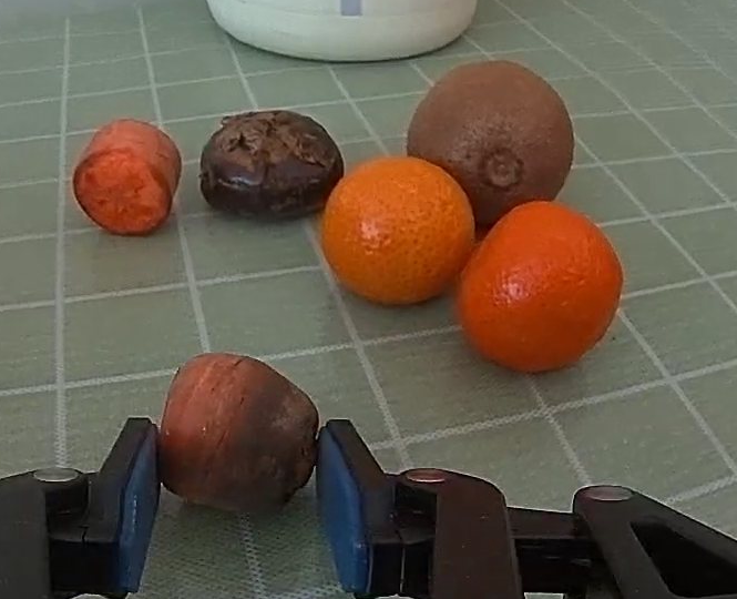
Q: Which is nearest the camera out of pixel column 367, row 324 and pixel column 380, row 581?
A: pixel column 380, row 581
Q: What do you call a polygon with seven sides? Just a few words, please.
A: A heptagon
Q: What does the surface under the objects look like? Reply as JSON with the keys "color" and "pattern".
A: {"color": "pale green", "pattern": "white grid lines"}
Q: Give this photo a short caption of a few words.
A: Gripper reaching for produce pieces
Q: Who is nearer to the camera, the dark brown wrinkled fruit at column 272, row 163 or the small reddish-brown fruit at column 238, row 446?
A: the small reddish-brown fruit
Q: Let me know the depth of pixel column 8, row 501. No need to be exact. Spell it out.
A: nine centimetres
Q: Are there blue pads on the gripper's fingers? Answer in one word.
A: Yes
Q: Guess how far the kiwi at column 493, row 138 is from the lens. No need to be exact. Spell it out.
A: twenty-three centimetres
